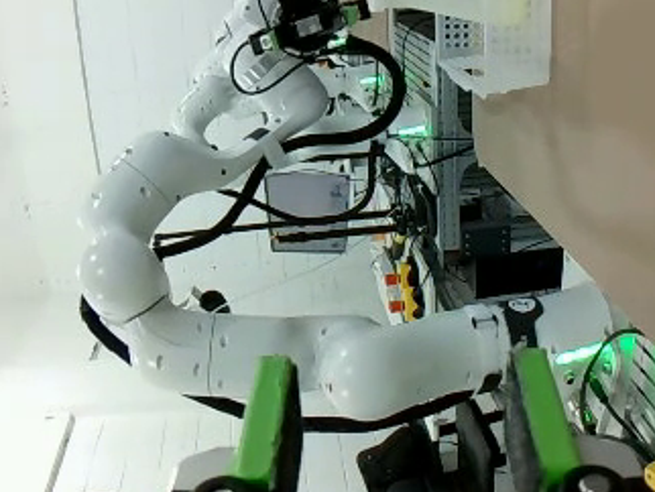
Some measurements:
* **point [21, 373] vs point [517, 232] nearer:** point [517, 232]
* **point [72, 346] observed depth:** 391 cm
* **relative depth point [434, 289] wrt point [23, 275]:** -231 cm
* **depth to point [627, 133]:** 58 cm
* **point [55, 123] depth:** 407 cm
